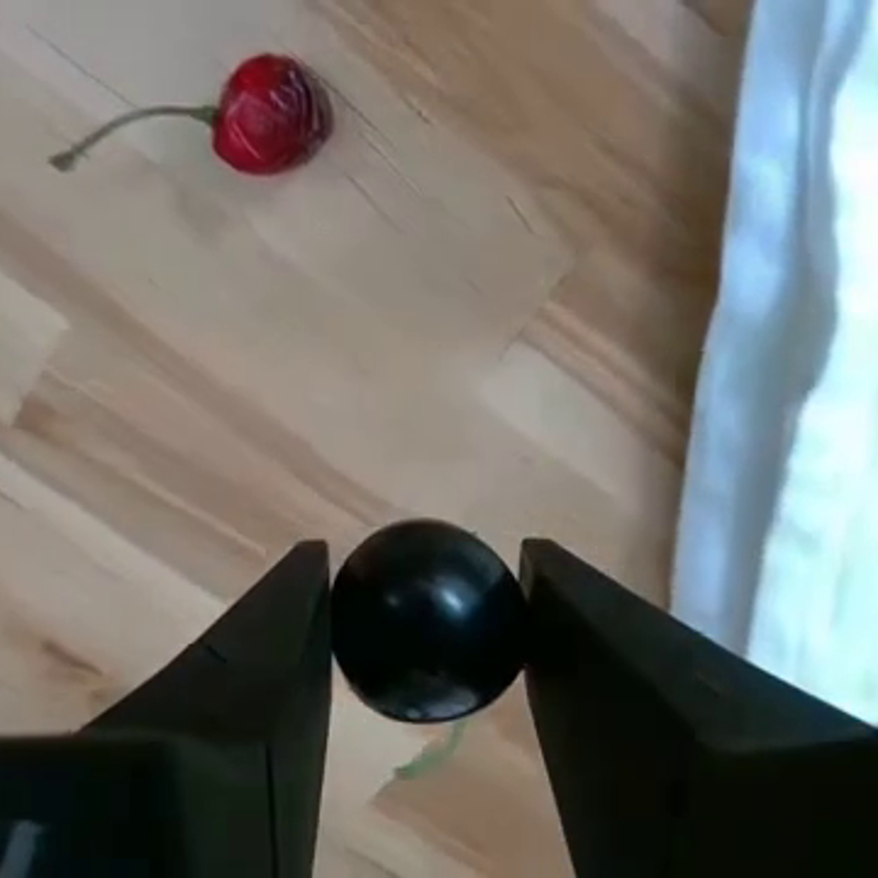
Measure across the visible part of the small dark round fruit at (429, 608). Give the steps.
Physical size ≈ 2.4 cm
Edge pixels: (429, 520), (429, 720)
Size in the image = 720 - 520 = 200 px
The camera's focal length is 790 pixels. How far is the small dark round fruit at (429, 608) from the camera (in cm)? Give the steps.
Distance = focal length · physical size / size in the image = 790 · 2.4 / 200 = 9.5 cm
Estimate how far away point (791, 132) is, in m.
0.149
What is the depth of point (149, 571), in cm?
21.7
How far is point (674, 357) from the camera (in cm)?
18.0
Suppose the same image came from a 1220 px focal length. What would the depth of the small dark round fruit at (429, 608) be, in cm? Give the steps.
Distance = focal length · physical size / size in the image = 1220 · 2.4 / 200 = 14.6 cm
